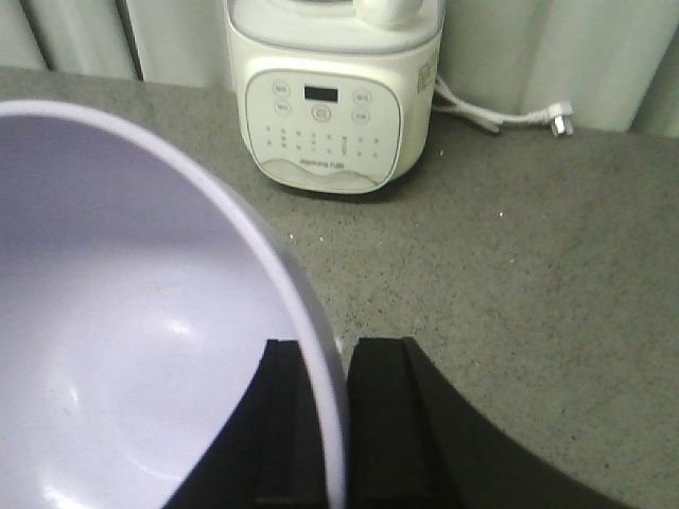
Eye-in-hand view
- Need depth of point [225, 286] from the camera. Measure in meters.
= 0.144
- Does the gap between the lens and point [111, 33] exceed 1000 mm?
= no
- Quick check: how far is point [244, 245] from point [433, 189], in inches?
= 18.4
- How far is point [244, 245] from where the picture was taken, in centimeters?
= 13.3
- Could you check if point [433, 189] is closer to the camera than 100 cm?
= yes
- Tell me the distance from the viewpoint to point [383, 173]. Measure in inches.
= 20.4
